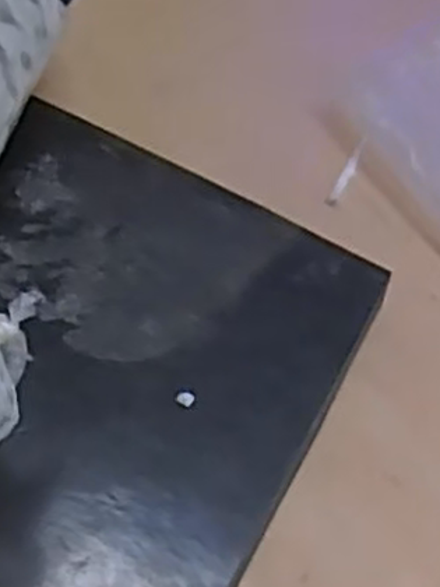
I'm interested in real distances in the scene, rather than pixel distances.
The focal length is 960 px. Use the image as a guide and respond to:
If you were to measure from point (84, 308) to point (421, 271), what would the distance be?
14.1 cm

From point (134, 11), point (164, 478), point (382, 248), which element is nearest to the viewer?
point (164, 478)

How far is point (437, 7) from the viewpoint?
476 mm

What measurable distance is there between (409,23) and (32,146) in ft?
0.62

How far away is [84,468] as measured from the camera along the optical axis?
0.33 m

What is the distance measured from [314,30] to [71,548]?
269mm

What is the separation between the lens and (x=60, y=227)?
374 millimetres

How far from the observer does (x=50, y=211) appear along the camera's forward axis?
0.38 m

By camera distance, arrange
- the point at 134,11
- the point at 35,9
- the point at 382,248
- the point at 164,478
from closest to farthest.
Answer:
the point at 164,478 < the point at 35,9 < the point at 382,248 < the point at 134,11

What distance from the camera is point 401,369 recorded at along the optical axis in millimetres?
380

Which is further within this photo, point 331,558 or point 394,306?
point 394,306

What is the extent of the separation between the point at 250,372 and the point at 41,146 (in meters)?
0.13

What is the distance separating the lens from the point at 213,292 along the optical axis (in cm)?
36.6

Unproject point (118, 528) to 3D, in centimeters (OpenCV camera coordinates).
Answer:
(-3.4, 7.8, 31.4)

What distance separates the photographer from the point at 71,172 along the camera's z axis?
38.7 centimetres

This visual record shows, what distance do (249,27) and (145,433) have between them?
213 mm

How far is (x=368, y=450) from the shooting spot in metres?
0.36

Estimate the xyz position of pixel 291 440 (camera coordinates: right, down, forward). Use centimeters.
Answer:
(2.5, 5.2, 33.9)

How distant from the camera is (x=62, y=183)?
0.39 meters

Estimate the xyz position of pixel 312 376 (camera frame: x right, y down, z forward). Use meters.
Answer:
(0.034, 0.031, 0.355)

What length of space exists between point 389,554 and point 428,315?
0.10 meters

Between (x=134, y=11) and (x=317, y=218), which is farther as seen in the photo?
(x=134, y=11)

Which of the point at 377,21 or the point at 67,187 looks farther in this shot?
the point at 377,21
